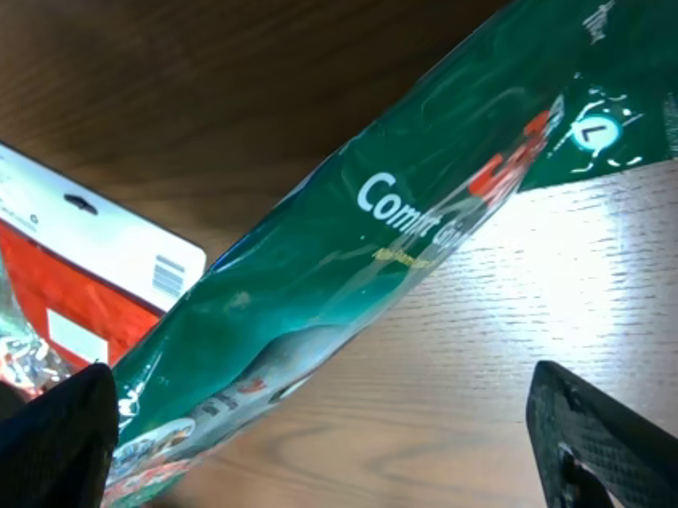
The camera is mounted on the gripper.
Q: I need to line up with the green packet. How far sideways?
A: Right 9.7 cm
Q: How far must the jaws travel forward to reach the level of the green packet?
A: Approximately 11.0 cm
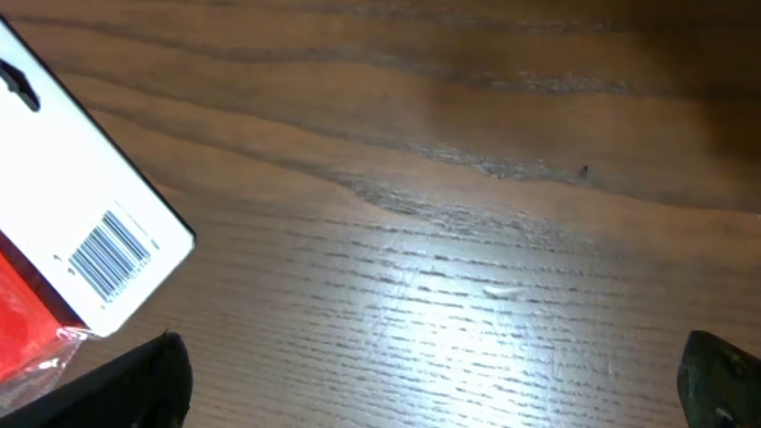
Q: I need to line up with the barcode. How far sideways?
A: Left 12.7 cm
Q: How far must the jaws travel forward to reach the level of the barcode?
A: Approximately 9.6 cm
